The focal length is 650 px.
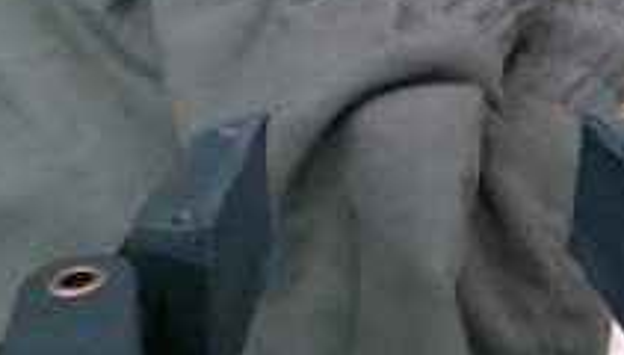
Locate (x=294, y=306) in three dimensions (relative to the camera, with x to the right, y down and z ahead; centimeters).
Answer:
(-0.3, 2.2, 11.3)

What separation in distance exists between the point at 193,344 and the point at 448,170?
0.051 metres

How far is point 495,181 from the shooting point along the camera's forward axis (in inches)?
4.35

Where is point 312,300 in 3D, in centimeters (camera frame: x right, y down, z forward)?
(0.0, 2.1, 11.2)

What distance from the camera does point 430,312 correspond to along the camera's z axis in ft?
0.315

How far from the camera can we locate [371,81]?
11.2cm

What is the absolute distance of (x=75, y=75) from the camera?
16.2 centimetres

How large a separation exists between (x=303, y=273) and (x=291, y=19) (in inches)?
2.22

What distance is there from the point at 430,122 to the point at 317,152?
22 millimetres

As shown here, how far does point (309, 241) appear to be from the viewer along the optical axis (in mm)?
115

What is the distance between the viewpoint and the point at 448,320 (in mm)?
96

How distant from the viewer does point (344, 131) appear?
0.114m

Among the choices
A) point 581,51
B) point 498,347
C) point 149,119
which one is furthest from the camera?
point 149,119

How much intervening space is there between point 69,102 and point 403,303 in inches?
3.95

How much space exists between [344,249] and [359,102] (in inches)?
1.02

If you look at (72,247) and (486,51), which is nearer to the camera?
(486,51)

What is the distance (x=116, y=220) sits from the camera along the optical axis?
13.8 cm

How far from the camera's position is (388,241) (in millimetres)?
101

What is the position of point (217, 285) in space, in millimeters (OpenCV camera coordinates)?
(-10, 11, 68)

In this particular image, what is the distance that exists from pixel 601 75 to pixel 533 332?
2.24 inches

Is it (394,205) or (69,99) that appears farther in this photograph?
(69,99)

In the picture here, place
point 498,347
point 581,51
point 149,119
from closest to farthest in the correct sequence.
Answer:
1. point 498,347
2. point 581,51
3. point 149,119

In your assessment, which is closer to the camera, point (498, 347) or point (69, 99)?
point (498, 347)
